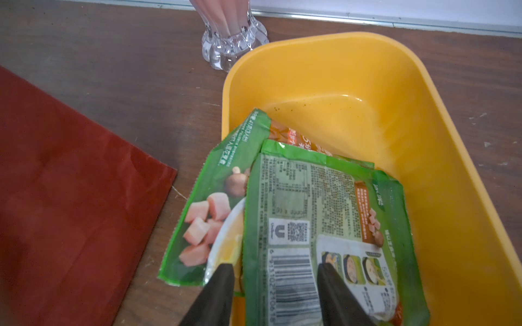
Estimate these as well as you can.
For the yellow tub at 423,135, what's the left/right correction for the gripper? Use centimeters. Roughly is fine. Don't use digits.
right by thirteen centimetres

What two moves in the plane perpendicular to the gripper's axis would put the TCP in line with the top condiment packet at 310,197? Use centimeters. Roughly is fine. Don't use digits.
right by three centimetres, up by two centimetres

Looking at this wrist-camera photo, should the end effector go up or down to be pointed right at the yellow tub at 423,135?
up

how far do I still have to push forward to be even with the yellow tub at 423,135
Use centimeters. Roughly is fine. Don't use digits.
eight centimetres

